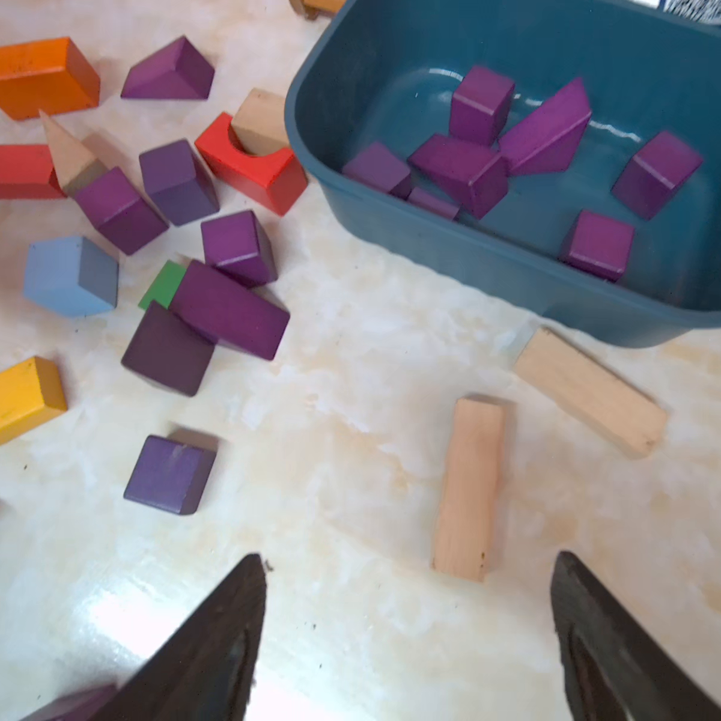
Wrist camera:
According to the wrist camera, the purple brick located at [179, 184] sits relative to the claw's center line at 6.2 cm up.
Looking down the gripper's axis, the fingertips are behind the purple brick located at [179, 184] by 18.2 cm.
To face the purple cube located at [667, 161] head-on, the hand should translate 14.7 cm to the right and 7.3 cm up.
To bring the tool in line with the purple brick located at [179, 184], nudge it left.
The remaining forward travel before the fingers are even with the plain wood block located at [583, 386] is 11.6 cm.
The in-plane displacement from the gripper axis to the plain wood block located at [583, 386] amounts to 9.1 cm to the right and 2.2 cm down.
